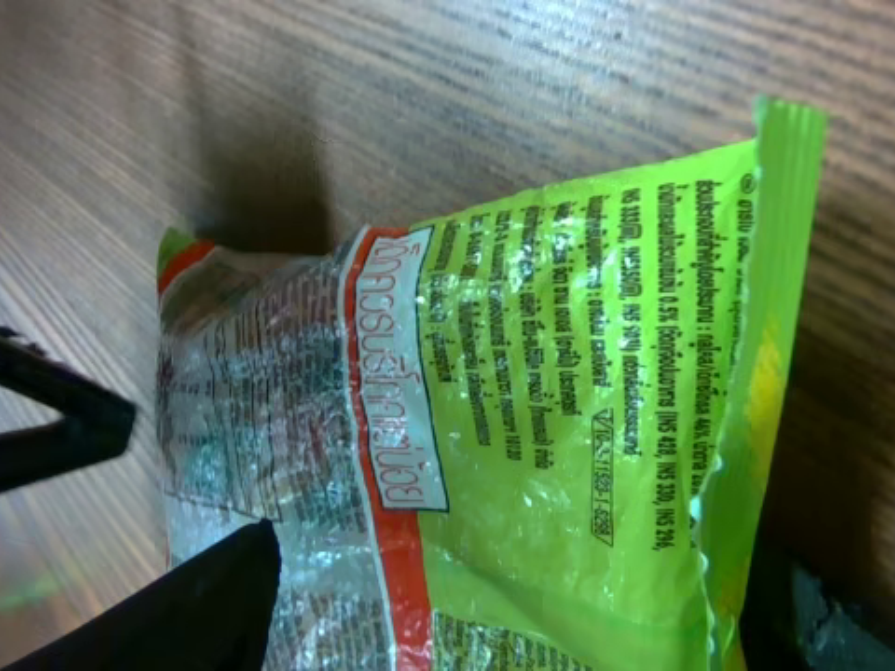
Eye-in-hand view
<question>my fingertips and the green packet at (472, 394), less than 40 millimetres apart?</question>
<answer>Yes.</answer>
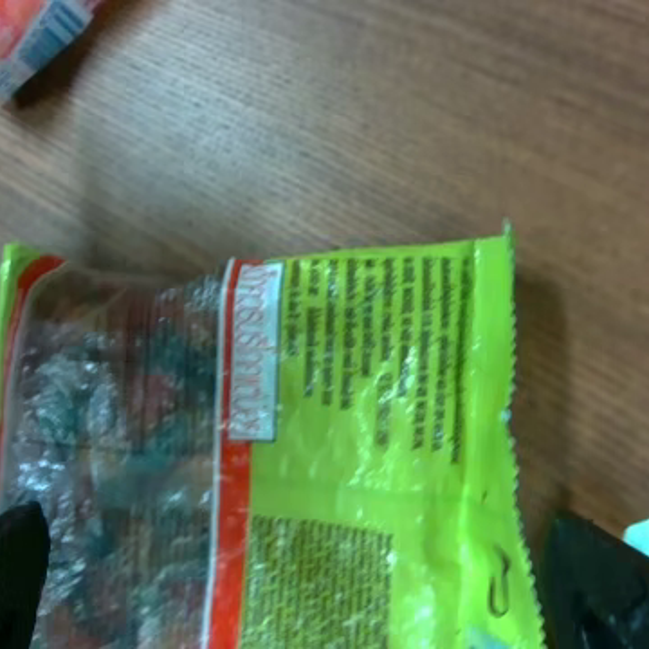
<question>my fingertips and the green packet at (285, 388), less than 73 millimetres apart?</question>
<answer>Yes.</answer>
